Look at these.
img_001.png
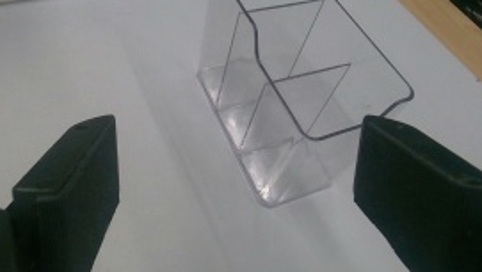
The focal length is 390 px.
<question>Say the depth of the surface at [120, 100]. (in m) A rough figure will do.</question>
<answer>0.28</answer>
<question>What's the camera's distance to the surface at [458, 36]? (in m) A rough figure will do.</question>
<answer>0.45</answer>
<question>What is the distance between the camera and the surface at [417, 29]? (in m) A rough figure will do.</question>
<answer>0.41</answer>
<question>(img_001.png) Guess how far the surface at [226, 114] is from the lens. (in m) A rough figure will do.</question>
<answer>0.28</answer>
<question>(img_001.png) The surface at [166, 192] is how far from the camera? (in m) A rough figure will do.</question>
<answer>0.25</answer>
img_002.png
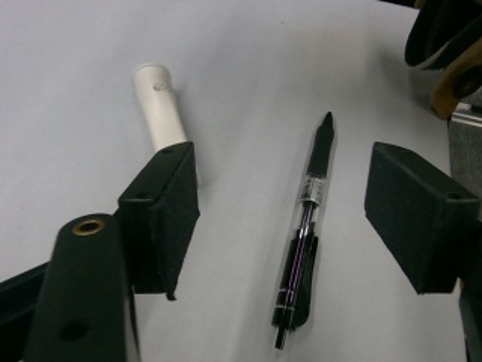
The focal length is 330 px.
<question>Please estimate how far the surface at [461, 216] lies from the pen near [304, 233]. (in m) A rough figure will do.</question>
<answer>0.10</answer>
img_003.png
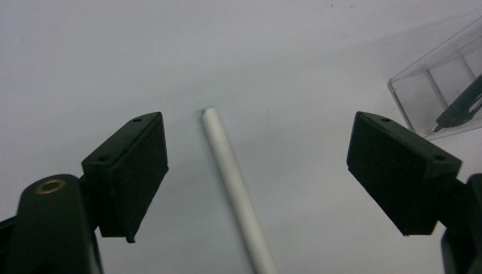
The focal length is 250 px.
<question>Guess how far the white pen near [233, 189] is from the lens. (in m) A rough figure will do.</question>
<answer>0.17</answer>
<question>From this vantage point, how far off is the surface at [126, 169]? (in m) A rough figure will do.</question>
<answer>0.07</answer>
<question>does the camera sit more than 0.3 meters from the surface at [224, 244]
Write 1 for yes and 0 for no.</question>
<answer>0</answer>
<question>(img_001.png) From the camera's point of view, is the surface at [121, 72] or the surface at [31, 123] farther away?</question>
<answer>surface at [121, 72]</answer>
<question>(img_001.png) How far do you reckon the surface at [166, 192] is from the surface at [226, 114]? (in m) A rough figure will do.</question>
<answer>0.07</answer>
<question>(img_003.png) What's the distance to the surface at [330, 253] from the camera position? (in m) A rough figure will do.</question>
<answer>0.17</answer>
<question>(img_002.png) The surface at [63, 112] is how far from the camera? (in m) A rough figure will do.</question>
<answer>0.23</answer>
